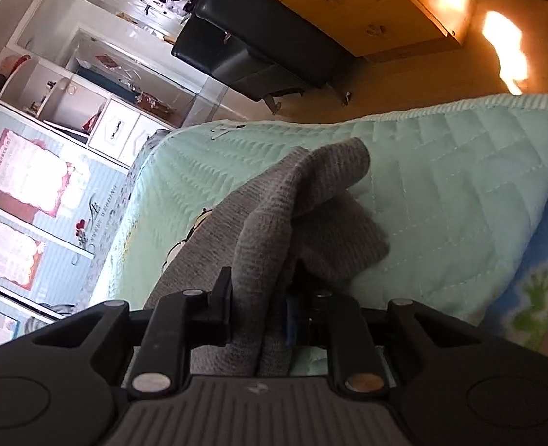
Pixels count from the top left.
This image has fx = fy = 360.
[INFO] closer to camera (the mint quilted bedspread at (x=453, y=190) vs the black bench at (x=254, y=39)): The mint quilted bedspread.
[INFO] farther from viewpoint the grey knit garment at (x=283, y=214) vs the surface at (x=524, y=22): The surface at (x=524, y=22).
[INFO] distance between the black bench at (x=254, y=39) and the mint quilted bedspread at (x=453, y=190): 1064 mm.
